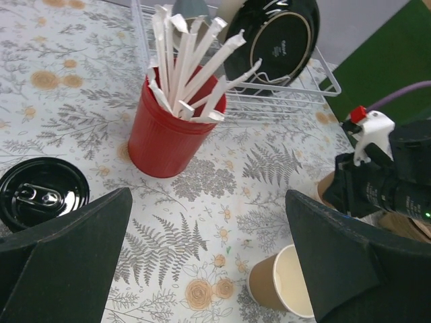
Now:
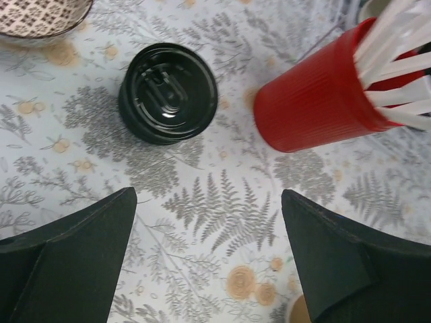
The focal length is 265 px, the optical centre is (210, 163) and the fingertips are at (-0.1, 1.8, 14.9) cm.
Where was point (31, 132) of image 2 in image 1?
out of view
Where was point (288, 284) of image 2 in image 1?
[239, 269]
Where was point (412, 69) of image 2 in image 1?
[204, 79]
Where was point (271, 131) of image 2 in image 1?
[155, 166]
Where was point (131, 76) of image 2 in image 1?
[0, 205]
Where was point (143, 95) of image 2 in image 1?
[25, 212]
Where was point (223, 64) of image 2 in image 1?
[87, 141]
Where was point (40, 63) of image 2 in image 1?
out of view
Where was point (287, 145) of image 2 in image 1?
[173, 168]
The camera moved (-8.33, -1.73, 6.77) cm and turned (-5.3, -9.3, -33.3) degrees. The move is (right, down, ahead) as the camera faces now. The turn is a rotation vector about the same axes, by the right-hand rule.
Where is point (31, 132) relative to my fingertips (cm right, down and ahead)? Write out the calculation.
In image 1: out of view, so can't triangulate
Estimated depth: about 25.1 cm
Right of the camera: about -17.2 cm
Down from the camera: about -3.0 cm
Offset = (right, down, depth) - fingertips = (-17.2, -3.0, 25.1) - (-0.1, 1.8, 14.9) = (-17.1, -4.8, 10.2) cm
Would closing now pinch that exact spot? no
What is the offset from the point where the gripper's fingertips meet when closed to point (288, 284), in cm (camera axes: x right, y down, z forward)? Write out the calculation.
In image 1: (239, 269)
Lens distortion: small
Without the rotation = (239, 269) rotated by (5.3, 9.3, 33.3) degrees = (224, 254)
Parallax in x = 224 - 288 = -64 px
Pixels from centre = 224 - 210 = 14 px
Depth = (focal length * move right - pixels from centre * move ahead) / parallax = (265 * (-8.33) - 14 * 6.77) / (-64) = (-2207.45 - 94.78) / (-64) = -2302.23 / (-64) = 36.0 cm
Right of the camera: about 10.7 cm
Down from the camera: about 16.6 cm
Offset = (right, down, depth) - fingertips = (10.7, 16.6, 36.0) - (-0.1, 1.8, 14.9) = (10.8, 14.8, 21.1) cm
Would closing now pinch that exact spot? no
